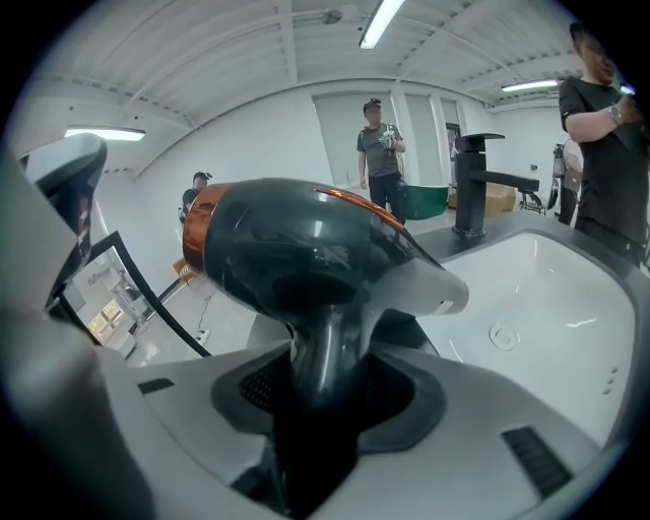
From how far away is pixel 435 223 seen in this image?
2.20 m

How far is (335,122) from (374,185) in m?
1.65

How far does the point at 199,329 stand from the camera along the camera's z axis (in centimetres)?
129.1

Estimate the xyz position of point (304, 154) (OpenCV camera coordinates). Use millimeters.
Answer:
(-399, -1794, 2236)

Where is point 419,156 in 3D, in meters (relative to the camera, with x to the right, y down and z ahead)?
(1.869, -2.140, 2.469)

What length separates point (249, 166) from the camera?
218.2cm

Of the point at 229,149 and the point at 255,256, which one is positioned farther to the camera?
the point at 229,149

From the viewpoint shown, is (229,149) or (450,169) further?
(450,169)

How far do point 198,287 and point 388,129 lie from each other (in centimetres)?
341.1

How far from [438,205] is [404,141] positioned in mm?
1382

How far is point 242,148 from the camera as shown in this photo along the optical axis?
6.662 feet

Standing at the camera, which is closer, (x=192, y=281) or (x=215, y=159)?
(x=215, y=159)

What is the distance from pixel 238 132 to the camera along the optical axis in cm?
188.8

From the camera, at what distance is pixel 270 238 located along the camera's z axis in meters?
0.06

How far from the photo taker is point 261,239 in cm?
6.3

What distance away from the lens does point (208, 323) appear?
1.36m

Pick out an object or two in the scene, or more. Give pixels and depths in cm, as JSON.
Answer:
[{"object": "hair dryer", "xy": [305, 244], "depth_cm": 6.3}]

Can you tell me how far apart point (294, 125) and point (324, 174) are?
3.241 feet
